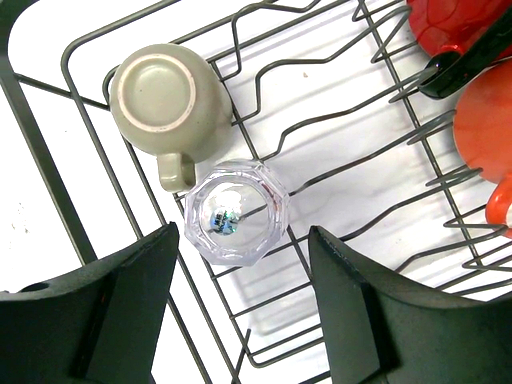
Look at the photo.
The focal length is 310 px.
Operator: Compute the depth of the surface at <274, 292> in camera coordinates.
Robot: 23.8 centimeters, roughly.
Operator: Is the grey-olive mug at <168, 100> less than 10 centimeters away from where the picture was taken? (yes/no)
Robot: No
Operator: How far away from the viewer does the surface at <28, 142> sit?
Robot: That's 12.4 centimeters.
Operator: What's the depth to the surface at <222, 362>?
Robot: About 24.2 centimeters.
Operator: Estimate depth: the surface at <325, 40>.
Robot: Approximately 23.2 centimeters.
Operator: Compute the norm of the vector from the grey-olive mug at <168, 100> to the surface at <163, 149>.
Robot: About 2.6 centimeters, straight-line.
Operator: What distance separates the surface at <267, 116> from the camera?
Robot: The camera is 23.5 centimeters from the surface at <267, 116>.
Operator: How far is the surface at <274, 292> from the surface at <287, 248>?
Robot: roughly 3.5 centimeters
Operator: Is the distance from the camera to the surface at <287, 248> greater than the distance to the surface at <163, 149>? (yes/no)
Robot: Yes
